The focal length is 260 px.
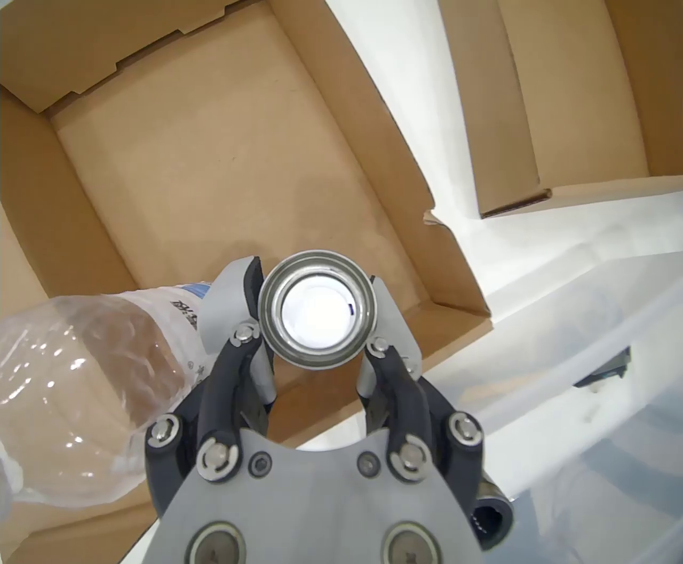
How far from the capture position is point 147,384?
85 millimetres

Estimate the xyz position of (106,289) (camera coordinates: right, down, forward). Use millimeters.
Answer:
(-151, 3, 172)

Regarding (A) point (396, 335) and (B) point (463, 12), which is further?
(B) point (463, 12)

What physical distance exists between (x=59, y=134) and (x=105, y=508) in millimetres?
279

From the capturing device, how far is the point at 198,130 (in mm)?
194

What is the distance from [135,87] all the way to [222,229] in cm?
13.3

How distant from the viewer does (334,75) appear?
0.537 ft

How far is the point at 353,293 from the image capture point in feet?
0.346

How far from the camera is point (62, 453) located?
0.199ft

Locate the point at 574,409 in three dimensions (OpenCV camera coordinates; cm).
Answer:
(24.5, 12.1, 23.0)

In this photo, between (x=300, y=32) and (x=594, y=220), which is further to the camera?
(x=594, y=220)

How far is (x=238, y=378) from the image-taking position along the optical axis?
0.266 feet

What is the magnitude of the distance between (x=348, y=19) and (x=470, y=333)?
0.858ft

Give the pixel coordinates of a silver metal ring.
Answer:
(273, 327)

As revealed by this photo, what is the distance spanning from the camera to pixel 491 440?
8.88 inches

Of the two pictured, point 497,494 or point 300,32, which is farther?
point 300,32

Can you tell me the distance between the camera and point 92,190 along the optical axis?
0.191 metres

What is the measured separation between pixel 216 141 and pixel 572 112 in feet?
1.038
